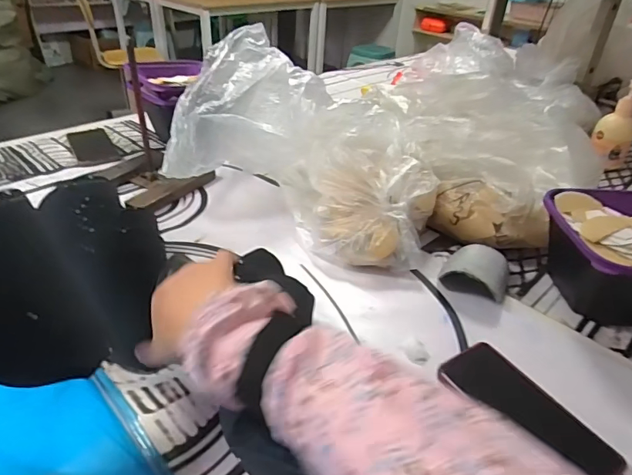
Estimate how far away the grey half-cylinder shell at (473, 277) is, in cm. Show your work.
Edge pixels: (443, 263), (508, 280)
Real span ≈ 9.0 cm
Span in the image = √((508 − 443)² + (280 − 263)²) = 67 px
Focal length ≈ 450 px
Depth = focal length × real span ÷ span in the image = 450 × 9.0 ÷ 67 = 60.4 cm
